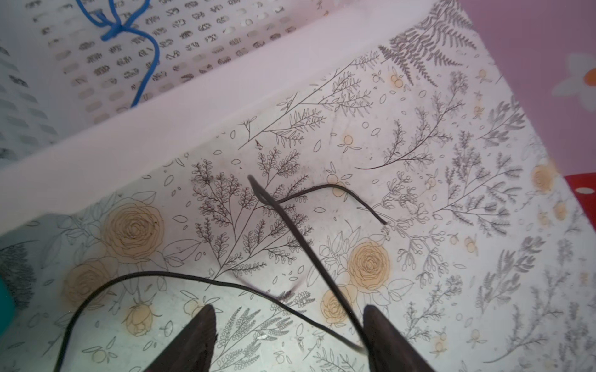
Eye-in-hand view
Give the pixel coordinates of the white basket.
<193, 106>
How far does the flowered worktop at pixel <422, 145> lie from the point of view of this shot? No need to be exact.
8 inches.
